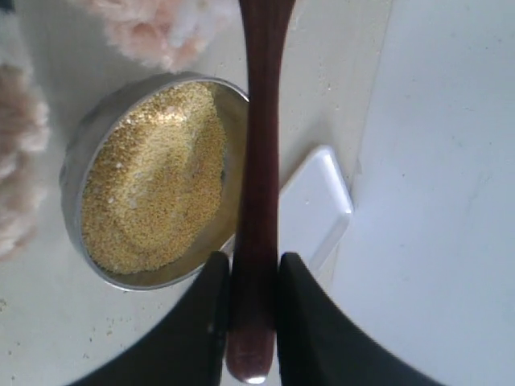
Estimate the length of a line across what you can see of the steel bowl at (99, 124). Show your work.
Real span: about 12.8 cm
Edge pixels: (140, 289), (160, 75)
Span in the image = sqrt((160 - 140)^2 + (289 - 75)^2) = 215 px
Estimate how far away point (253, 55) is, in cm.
10.8
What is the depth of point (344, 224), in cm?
56.4
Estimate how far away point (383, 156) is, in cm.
50.1
